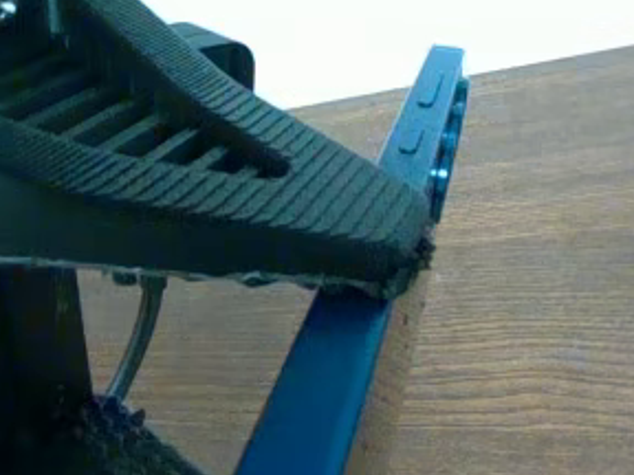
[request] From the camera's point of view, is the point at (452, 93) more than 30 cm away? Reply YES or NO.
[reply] NO.
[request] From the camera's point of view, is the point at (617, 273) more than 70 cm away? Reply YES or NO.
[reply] NO.
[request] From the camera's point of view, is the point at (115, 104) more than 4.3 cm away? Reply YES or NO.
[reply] YES.
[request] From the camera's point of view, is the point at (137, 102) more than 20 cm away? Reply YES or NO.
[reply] NO.
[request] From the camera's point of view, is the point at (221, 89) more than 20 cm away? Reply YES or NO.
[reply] NO.
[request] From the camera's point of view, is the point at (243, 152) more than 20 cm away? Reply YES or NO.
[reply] NO.
